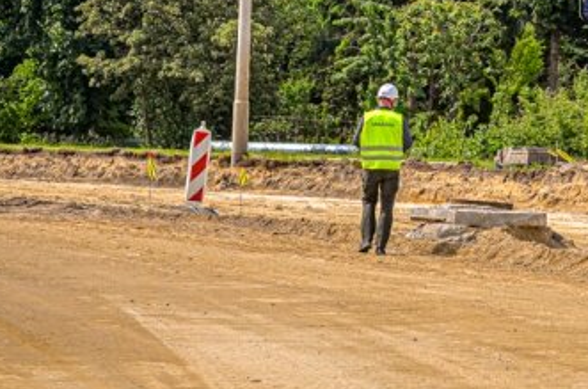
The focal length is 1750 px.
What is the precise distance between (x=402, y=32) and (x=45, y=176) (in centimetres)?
966

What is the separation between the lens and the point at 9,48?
49.1 m

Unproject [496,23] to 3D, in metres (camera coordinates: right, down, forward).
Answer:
(4.92, -4.15, 42.30)

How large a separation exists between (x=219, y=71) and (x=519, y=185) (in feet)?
46.7

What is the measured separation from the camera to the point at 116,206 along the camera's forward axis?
28.1m

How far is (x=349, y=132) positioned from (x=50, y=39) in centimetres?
910

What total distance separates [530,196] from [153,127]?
1729 centimetres

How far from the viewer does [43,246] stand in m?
21.4

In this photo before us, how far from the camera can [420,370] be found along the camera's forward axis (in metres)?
12.0

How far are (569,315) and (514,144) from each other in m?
20.9

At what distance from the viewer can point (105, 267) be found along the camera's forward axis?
19049 mm

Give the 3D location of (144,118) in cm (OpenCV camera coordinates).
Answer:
(-392, -202, 4634)

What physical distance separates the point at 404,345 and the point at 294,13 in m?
34.5

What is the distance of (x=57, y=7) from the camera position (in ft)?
158

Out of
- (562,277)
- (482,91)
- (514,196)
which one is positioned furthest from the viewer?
(482,91)

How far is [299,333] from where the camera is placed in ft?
45.8

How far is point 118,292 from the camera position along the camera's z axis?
661 inches

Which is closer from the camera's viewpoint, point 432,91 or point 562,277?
point 562,277

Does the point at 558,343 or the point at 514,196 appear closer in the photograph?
the point at 558,343

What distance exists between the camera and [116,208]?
27.7 meters

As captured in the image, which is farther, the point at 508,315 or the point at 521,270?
the point at 521,270

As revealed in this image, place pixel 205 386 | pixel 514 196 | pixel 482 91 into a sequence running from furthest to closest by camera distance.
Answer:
pixel 482 91
pixel 514 196
pixel 205 386

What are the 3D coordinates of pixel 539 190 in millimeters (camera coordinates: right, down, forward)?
(4384, -59, 31158)
